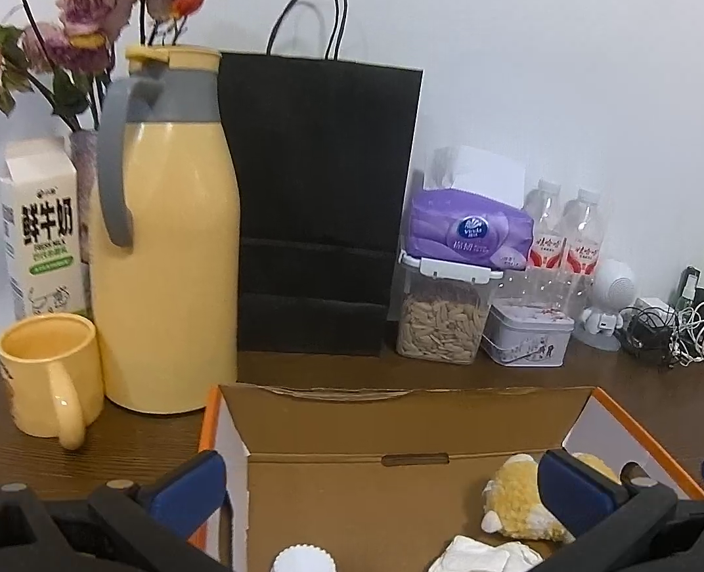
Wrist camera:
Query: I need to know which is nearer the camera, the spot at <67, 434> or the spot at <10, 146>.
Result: the spot at <67, 434>
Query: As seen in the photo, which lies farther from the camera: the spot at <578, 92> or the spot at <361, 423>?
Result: the spot at <578, 92>
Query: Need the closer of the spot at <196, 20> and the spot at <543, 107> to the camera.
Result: the spot at <196, 20>
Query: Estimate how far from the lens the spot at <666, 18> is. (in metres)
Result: roughly 0.571 meters
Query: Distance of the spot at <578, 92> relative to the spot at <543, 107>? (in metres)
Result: roughly 0.064 meters
